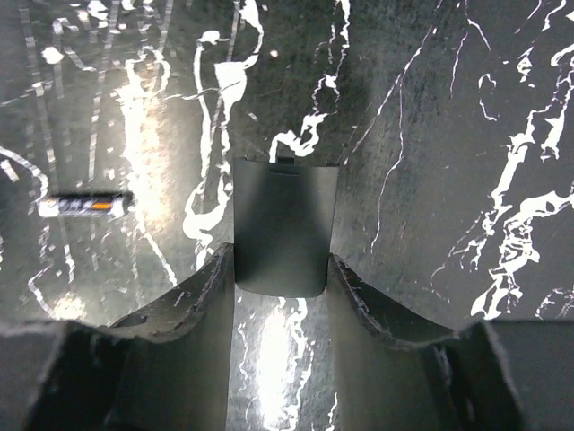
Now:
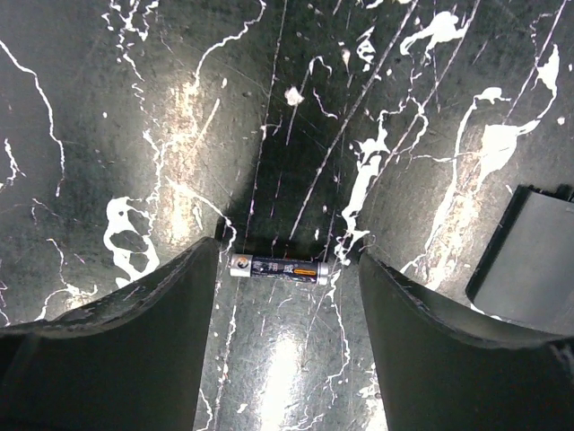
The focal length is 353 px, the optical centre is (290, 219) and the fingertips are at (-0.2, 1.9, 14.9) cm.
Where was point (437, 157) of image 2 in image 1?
[185, 96]
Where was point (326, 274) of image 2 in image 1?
[121, 206]
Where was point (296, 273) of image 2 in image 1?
[94, 207]
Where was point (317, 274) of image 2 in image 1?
[112, 206]
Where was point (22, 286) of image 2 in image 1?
out of view
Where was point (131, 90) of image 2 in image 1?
out of view
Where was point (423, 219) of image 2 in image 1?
[191, 149]
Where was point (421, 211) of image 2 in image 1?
[187, 143]
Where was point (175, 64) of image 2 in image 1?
out of view
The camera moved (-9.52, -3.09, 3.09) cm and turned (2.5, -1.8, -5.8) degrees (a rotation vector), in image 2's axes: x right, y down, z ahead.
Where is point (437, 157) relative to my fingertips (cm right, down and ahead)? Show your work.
Same point in image 1: (185, 96)
Lens distortion: small
With the camera's turn undone = (185, 96) rotated by (-2.5, 1.8, 5.8) degrees = (210, 105)
Disparity in x = 210 − 437 = -227 px
Pixels from centre = 210 − 290 = -80 px
Depth = (focal length × move right − pixels from centre × move ahead) ÷ disparity = (353 × (-9.52) − (-80) × 3.09) ÷ (-227) = (-3360.56 − (-247.2)) ÷ (-227) = -3113.36 ÷ (-227) = 13.7 cm
Right of the camera = (x − centre x) × depth ÷ focal length = (437 − 290) × 13.7 ÷ 353 = 5.7 cm
Down from the camera = (y − centre y) × depth ÷ focal length = (157 − 219) × 13.7 ÷ 353 = -2.4 cm
From the fingertips = (right, down, depth) − fingertips = (5.7, -2.4, 13.7) − (-0.2, 1.9, 14.9) = (5.9, -4.3, -1.2) cm
Between the fingers? no
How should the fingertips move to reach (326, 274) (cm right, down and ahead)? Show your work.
Same point in image 1: (121, 206)
Lens distortion: small
With the camera's turn undone = (121, 206) rotated by (-2.5, 1.8, 5.8) degrees = (136, 205)
Disparity in x = 136 − 326 = -190 px
Pixels from centre = 136 − 290 = -154 px
Depth = (focal length × move right − pixels from centre × move ahead) ÷ disparity = (353 × (-9.52) − (-154) × 3.09) ÷ (-190) = (-3360.56 − (-475.86)) ÷ (-190) = -2884.7 ÷ (-190) = 15.2 cm
Right of the camera = (x − centre x) × depth ÷ focal length = (326 − 290) × 15.2 ÷ 353 = 1.6 cm
Down from the camera = (y − centre y) × depth ÷ focal length = (274 − 219) × 15.2 ÷ 353 = 2.4 cm
From the fingertips = (right, down, depth) − fingertips = (1.6, 2.4, 15.2) − (-0.2, 1.9, 14.9) = (1.8, 0.5, 0.3) cm
Between the fingers? yes
